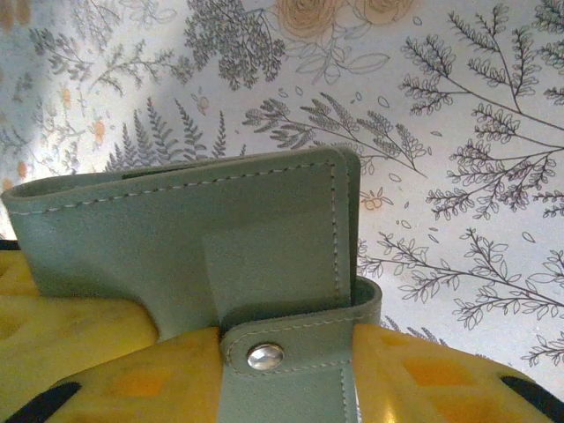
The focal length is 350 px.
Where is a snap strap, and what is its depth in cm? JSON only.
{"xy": [265, 355], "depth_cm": 8.8}
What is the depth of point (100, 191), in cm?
7.1
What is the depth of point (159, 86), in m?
0.247
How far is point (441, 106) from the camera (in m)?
0.153
